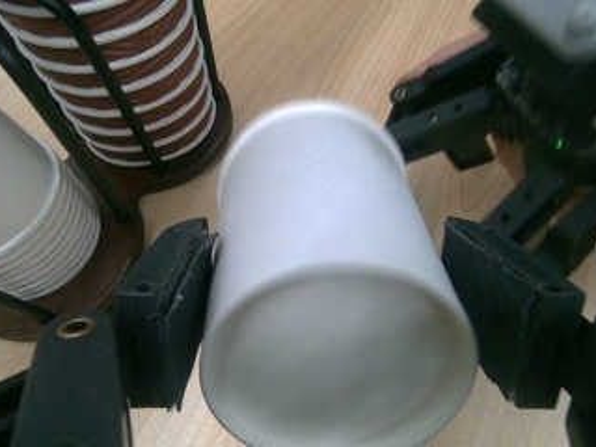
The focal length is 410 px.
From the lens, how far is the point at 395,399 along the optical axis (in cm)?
7.7

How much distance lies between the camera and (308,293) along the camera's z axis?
0.228ft

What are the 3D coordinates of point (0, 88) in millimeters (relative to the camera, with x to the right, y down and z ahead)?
(-220, -100, 289)

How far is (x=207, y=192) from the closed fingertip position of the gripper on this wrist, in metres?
0.151

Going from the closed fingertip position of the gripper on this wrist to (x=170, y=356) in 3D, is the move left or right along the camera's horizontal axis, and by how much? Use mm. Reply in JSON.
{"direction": "left", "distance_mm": 28}

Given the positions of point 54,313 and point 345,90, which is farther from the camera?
point 345,90

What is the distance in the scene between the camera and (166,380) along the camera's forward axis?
0.070 metres

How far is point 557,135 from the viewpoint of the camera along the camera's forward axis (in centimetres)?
13.1

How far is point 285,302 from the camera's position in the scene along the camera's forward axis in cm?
7.0

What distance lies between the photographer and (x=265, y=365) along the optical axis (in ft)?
0.243

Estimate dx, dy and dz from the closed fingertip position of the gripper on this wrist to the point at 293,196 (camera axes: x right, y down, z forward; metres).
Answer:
(-0.006, -0.013, -0.032)

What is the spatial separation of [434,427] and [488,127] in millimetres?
127

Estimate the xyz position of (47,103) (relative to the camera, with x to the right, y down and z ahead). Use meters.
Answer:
(-0.094, -0.045, 0.148)

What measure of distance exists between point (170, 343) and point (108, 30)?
0.495 ft

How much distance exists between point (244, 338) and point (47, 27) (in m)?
0.161

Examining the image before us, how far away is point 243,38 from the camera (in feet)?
1.030

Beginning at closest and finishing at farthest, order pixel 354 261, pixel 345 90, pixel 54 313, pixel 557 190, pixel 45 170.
1. pixel 354 261
2. pixel 557 190
3. pixel 45 170
4. pixel 54 313
5. pixel 345 90

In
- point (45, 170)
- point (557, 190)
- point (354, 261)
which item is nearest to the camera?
point (354, 261)

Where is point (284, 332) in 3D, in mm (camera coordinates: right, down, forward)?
(-3, 19, 72)

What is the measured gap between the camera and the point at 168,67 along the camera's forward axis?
7.74 inches

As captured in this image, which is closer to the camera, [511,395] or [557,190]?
[511,395]

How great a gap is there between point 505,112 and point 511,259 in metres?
0.096

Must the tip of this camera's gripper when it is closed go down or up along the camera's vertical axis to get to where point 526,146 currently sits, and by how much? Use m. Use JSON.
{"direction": "up", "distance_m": 0.035}

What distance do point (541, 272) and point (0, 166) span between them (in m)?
0.182

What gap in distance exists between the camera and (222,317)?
0.071 metres

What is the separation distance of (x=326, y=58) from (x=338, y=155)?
9.41 inches

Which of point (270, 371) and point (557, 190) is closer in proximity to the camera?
point (270, 371)
